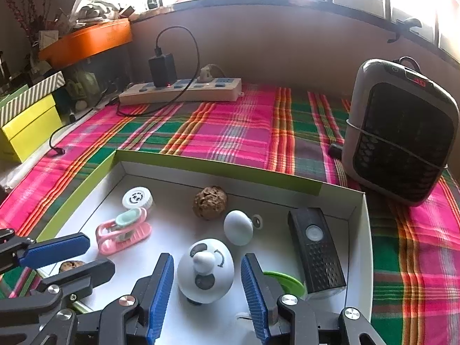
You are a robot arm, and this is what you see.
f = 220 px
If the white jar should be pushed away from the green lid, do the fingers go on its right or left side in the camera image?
right
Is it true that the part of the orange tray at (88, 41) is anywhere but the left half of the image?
no
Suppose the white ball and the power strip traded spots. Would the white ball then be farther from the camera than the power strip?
yes
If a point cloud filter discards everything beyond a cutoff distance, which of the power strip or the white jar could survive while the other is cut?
the white jar
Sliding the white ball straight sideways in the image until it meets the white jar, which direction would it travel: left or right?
left
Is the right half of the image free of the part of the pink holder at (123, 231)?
yes
